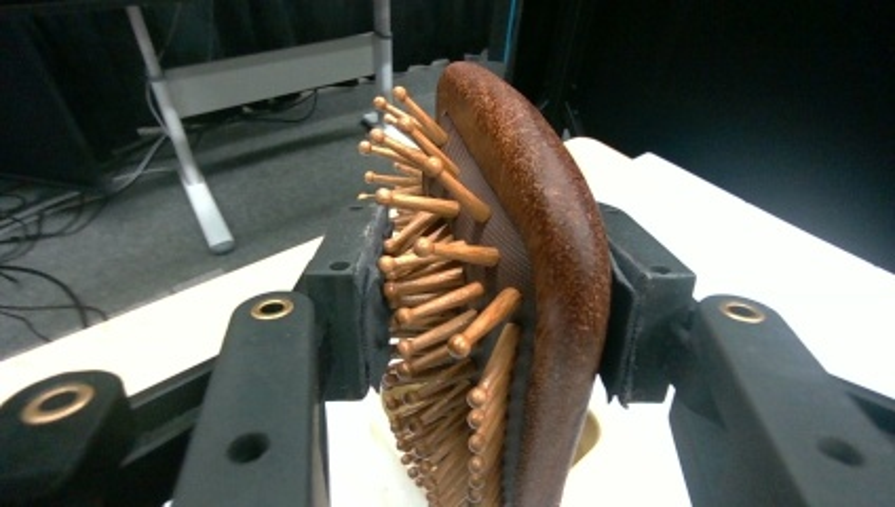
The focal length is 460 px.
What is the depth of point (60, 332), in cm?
113.1
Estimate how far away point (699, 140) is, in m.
1.159
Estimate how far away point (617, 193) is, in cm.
50.6
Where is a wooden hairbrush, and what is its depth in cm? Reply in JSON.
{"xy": [494, 258], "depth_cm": 8.8}
